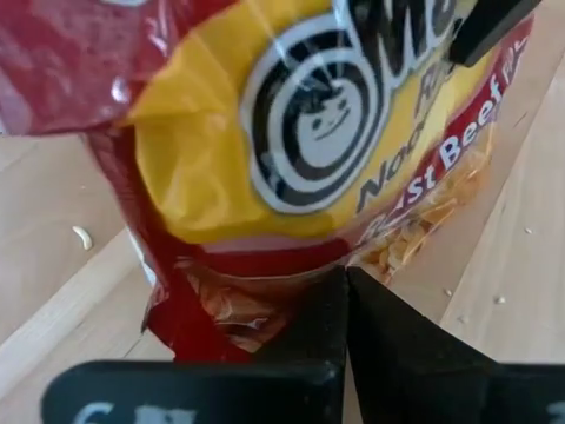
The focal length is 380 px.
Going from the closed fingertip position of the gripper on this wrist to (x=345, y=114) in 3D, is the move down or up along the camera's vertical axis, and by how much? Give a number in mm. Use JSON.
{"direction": "up", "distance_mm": 38}

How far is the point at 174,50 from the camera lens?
0.053 metres

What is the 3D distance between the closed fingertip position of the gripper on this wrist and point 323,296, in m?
0.025

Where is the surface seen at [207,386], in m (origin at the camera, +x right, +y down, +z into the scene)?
(-0.007, 0.016, 0.036)

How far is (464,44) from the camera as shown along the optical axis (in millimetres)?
82

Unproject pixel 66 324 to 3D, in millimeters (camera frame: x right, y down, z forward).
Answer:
(-69, 36, 126)

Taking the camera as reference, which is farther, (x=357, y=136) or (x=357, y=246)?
(x=357, y=246)

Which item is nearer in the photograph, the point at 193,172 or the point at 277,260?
the point at 193,172

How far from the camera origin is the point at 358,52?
0.211 feet

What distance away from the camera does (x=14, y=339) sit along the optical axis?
0.123 meters

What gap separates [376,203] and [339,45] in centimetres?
4.3

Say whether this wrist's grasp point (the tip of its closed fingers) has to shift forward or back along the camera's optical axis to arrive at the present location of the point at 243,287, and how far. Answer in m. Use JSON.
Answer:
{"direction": "back", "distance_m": 0.020}

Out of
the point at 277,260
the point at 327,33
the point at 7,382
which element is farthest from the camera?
the point at 7,382

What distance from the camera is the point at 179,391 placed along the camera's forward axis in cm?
3.6

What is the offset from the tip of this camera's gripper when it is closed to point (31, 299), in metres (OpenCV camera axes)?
(-0.100, 0.008, 0.021)

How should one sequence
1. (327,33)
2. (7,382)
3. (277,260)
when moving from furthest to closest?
(7,382) → (277,260) → (327,33)

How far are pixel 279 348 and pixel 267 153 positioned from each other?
0.032 meters

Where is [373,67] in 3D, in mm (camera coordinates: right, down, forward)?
(16, -26, 67)

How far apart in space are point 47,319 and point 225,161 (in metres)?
0.101

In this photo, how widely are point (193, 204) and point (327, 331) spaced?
0.106ft

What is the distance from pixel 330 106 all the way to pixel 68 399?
0.055 metres

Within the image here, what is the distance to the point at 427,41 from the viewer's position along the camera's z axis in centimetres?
7.4

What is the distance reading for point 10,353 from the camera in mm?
121

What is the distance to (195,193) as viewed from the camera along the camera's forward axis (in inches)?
2.53

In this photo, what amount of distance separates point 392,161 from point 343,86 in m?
0.029

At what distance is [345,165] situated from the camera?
0.250ft
